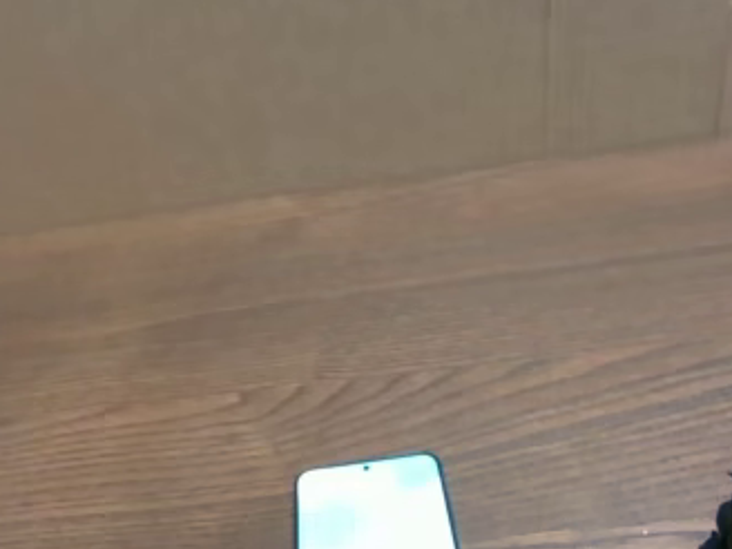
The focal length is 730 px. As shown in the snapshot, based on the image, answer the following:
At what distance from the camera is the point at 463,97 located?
61.3 cm

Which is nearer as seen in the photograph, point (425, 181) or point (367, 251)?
point (367, 251)

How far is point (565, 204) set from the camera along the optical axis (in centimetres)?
57.7

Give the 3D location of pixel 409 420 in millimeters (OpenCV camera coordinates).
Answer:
(23, 82, 407)

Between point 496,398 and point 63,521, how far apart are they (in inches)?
9.61

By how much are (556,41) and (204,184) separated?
1.051ft

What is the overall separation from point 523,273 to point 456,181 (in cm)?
14.9

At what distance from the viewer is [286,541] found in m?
0.350

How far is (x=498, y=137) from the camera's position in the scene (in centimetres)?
63.4

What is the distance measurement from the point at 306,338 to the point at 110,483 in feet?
0.500

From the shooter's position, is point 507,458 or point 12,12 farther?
point 12,12

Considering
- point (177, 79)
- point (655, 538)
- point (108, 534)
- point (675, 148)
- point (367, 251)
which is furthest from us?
point (675, 148)

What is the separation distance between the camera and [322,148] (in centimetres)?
63.0

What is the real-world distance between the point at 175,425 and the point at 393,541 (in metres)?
0.158

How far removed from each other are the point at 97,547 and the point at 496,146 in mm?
450

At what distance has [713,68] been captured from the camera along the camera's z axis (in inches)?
24.12

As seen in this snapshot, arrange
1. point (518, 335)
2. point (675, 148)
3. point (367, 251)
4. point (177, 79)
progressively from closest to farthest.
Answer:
point (518, 335) < point (367, 251) < point (177, 79) < point (675, 148)

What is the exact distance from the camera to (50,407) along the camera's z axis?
1.473ft

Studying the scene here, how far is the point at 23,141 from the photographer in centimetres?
61.3

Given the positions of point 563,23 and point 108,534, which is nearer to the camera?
point 108,534

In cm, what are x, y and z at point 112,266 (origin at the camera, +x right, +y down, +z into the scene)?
(-20.8, -0.6, 58.2)

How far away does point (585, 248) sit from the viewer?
52.4 centimetres

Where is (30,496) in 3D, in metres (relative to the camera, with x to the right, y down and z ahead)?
(-0.187, 0.123, 0.389)
